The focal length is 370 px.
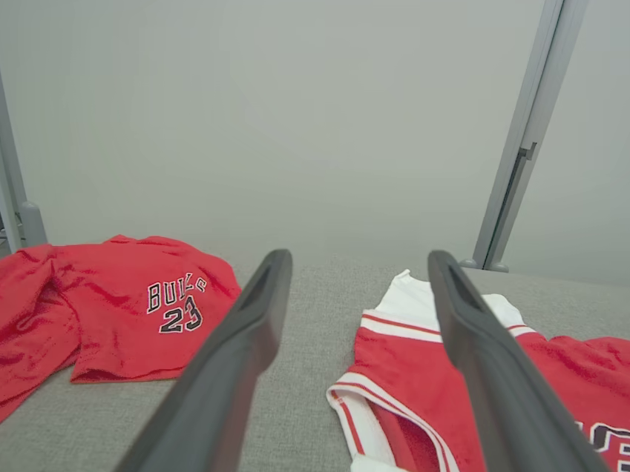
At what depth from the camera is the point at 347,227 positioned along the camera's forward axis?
76.1 centimetres

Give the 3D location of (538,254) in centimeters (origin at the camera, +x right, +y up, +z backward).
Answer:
(48.0, -4.1, -71.5)

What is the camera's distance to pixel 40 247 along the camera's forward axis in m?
0.38

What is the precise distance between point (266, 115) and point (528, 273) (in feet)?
2.10

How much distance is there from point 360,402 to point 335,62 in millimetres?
574

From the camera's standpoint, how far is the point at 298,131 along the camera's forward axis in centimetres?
69.7

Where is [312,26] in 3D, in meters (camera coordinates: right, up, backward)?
(-0.003, 0.359, -0.619)

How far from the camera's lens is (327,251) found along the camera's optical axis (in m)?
0.79

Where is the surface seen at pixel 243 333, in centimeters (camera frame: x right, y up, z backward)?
(-1.5, -2.1, -8.1)

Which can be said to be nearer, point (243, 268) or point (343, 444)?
point (343, 444)

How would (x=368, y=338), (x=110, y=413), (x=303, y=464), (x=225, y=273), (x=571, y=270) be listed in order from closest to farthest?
(x=303, y=464) → (x=110, y=413) → (x=368, y=338) → (x=225, y=273) → (x=571, y=270)

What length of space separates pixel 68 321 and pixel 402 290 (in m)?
0.29

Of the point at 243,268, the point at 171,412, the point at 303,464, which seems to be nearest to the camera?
the point at 171,412

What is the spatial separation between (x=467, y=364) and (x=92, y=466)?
23.9 centimetres

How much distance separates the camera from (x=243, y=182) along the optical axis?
76.0 centimetres

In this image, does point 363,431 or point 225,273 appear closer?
point 363,431

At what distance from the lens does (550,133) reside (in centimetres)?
61.4

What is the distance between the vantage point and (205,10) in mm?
641

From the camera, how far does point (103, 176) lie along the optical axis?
2.647ft

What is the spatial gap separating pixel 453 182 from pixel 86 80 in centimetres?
72.1

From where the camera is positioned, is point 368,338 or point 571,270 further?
point 571,270

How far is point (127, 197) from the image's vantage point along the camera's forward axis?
0.82 metres

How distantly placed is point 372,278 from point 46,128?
2.455 feet
